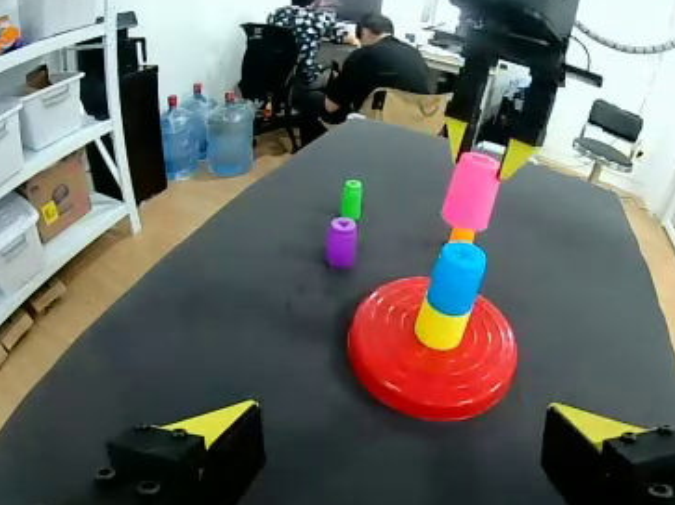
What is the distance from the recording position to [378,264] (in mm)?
491

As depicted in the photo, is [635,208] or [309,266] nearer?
[309,266]

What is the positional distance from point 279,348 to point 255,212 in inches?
10.07

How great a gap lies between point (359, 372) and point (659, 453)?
30.7cm

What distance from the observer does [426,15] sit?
2619 millimetres

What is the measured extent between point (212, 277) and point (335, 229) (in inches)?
6.14

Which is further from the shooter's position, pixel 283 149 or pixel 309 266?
pixel 283 149

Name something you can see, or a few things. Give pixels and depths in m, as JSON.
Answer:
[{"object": "pink cylinder", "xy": [469, 188], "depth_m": 0.286}]

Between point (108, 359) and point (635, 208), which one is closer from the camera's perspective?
point (108, 359)

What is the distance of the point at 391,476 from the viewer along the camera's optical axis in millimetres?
271

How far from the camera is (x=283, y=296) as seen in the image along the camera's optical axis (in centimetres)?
43.3

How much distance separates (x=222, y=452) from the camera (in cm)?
8.4

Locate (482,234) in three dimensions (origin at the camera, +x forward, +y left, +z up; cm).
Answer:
(57.4, -22.2, 2.8)

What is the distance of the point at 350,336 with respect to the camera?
0.374 meters

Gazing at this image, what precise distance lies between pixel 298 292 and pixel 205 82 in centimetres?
236.7

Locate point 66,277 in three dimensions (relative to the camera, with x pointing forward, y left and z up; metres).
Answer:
(1.389, 1.181, -0.092)

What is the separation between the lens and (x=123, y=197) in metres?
1.581

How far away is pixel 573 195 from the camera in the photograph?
0.750 meters
